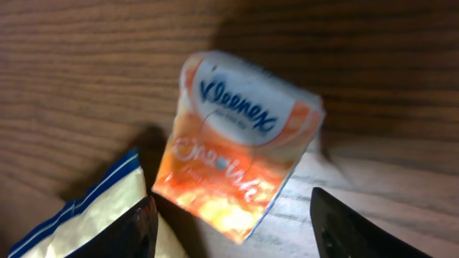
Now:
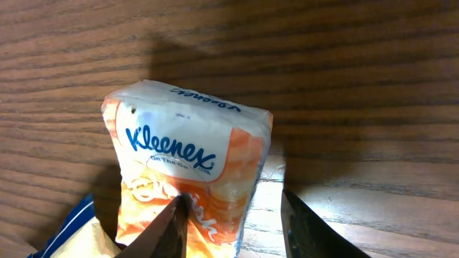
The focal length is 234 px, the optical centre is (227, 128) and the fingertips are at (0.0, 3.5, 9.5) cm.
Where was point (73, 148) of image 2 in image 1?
[118, 110]
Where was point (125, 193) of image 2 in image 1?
[171, 148]
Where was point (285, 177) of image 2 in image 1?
[317, 147]
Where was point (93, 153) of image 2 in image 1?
[136, 115]
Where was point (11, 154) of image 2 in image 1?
[58, 112]
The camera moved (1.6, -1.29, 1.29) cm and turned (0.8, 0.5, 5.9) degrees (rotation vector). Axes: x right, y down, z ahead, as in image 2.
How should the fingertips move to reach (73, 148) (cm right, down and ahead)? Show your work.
Same point in image 1: (118, 110)
Lens distortion: small
Corrected for the turn = (118, 110) rotated by (-0.8, -0.5, -5.9) degrees = (114, 125)
Disparity in x = 114 - 73 = 41 px
Pixels from centre = 114 - 227 = -113 px
Depth = (focal length * move right - pixels from centre * move ahead) / disparity = (234 * 1.6 - (-113) * 1.29) / 41 = (374.4 - (-145.77)) / 41 = 520.17 / 41 = 12.7 cm
Right of the camera = (x - centre x) * depth / focal length = (73 - 227) * 12.7 / 234 = -8.4 cm
Down from the camera = (y - centre y) * depth / focal length = (148 - 128) * 12.7 / 234 = 1.1 cm
Offset = (right, down, depth) - fingertips = (-8.4, 1.1, 12.7) - (0.0, 3.5, 9.5) = (-8.4, -2.4, 3.2) cm
Between the fingers? no
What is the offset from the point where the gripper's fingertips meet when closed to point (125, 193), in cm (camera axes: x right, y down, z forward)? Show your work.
Same point in image 1: (171, 148)
Lens distortion: small
Corrected for the turn = (171, 148) rotated by (-0.8, -0.5, -5.9) degrees = (171, 157)
Disparity in x = 171 - 125 = 46 px
Pixels from centre = 171 - 227 = -56 px
Depth = (focal length * move right - pixels from centre * move ahead) / disparity = (234 * 1.6 - (-56) * 1.29) / 46 = (374.4 - (-72.24)) / 46 = 446.64 / 46 = 9.7 cm
Right of the camera = (x - centre x) * depth / focal length = (125 - 227) * 9.7 / 234 = -4.2 cm
Down from the camera = (y - centre y) * depth / focal length = (193 - 128) * 9.7 / 234 = 2.7 cm
Offset = (right, down, depth) - fingertips = (-4.2, 2.7, 9.7) - (0.0, 3.5, 9.5) = (-4.2, -0.8, 0.2) cm
Between the fingers? maybe
